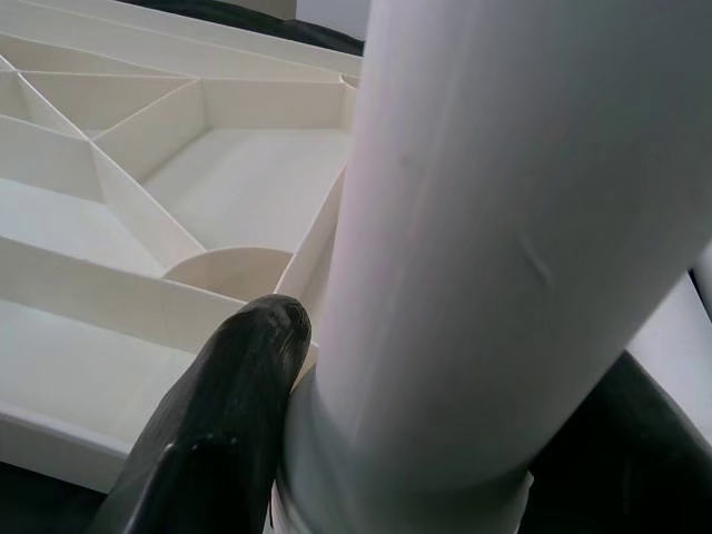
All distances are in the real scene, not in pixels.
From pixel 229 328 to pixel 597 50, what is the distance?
0.060 m

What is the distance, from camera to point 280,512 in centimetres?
6.7

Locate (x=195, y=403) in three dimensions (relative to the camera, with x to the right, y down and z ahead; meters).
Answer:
(-0.021, 0.019, 0.059)

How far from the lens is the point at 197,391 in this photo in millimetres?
61

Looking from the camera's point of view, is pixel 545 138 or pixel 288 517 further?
pixel 288 517

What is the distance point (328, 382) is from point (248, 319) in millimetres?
19

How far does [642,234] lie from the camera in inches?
1.95

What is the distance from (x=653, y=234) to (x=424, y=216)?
0.083ft

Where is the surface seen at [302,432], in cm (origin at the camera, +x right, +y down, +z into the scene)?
(-0.8, 2.5, 6.6)

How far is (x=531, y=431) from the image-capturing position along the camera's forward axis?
0.187 ft

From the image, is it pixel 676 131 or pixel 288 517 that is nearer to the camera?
pixel 676 131

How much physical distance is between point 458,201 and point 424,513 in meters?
0.043

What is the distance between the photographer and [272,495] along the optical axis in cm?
6.6

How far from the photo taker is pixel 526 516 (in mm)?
63

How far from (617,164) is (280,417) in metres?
0.054

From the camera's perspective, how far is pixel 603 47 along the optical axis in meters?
0.041

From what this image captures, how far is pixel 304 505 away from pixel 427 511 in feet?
0.058

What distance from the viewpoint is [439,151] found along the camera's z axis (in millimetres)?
50

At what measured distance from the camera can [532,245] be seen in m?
0.051

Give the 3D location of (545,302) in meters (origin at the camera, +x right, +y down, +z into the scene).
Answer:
(0.023, 0.005, 0.054)
